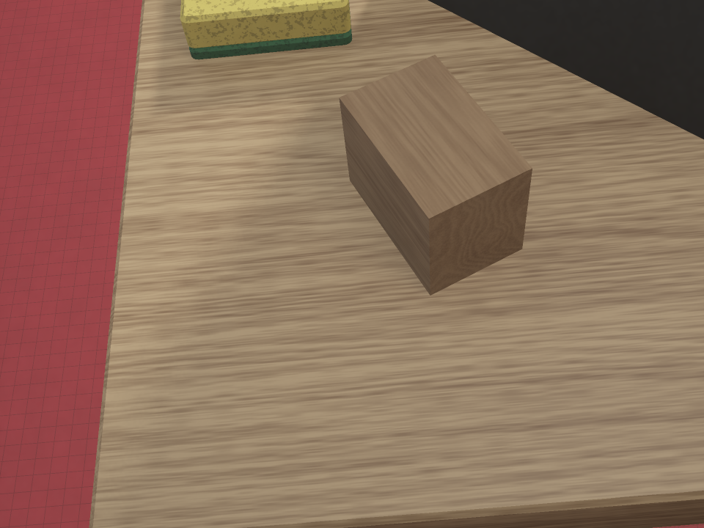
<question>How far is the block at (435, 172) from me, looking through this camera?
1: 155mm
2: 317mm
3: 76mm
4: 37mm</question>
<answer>2</answer>
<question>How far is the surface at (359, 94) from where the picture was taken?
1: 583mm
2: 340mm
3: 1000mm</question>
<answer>2</answer>
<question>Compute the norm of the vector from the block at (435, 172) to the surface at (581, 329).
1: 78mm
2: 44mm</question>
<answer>1</answer>
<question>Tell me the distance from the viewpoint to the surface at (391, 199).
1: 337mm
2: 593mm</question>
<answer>1</answer>
